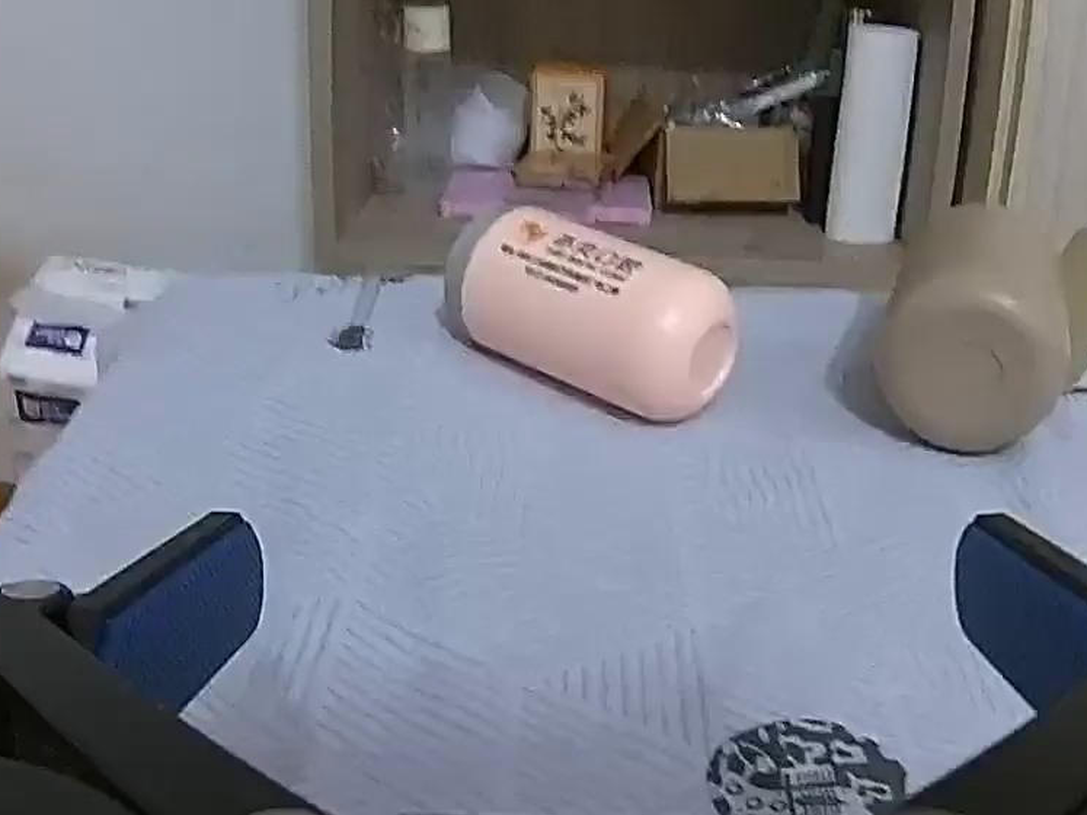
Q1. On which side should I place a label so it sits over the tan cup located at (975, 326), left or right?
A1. right

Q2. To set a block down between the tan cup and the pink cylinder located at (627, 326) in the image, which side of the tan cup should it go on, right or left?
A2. left

